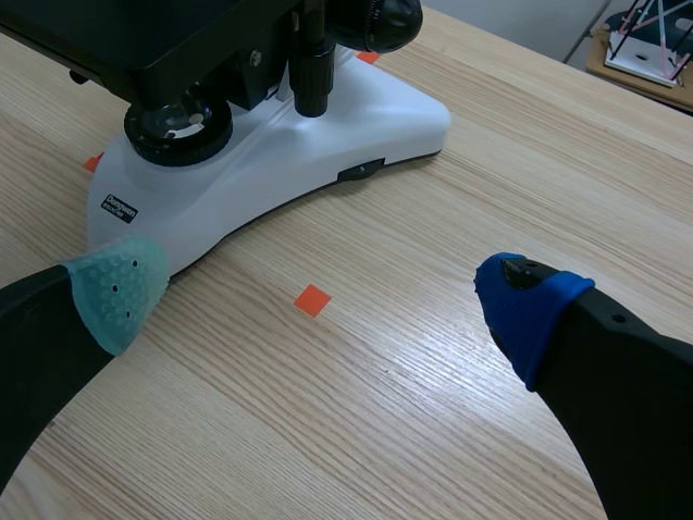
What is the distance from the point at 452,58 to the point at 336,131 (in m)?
0.222

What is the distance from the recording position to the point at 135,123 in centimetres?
25.7

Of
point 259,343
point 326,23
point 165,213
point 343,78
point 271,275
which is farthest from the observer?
point 343,78

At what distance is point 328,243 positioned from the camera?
32.5 cm

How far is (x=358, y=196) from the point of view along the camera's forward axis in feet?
1.147

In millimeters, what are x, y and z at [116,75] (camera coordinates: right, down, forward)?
(-76, -61, 140)

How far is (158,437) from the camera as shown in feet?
0.824

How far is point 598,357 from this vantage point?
7.9 cm

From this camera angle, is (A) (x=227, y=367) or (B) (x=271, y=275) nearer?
(A) (x=227, y=367)

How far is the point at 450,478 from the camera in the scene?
0.252m

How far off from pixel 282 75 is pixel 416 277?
0.557 feet

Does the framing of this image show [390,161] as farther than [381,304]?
Yes

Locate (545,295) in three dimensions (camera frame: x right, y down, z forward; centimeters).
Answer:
(4.3, 0.8, 9.1)

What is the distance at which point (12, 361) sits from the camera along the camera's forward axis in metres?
0.079

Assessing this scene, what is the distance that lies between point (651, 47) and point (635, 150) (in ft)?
2.681

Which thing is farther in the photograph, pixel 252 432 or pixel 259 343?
pixel 259 343

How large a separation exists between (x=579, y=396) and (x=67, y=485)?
0.270m

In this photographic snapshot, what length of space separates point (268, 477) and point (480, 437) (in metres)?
0.131

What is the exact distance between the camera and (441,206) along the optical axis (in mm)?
351

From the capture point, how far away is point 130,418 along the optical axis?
255 millimetres

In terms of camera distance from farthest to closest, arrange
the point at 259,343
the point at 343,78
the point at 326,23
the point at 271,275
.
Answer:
the point at 343,78
the point at 271,275
the point at 259,343
the point at 326,23

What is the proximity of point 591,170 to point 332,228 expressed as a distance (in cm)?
25.0

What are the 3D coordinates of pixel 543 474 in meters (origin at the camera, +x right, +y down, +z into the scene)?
(0.120, 0.131, 0.256)
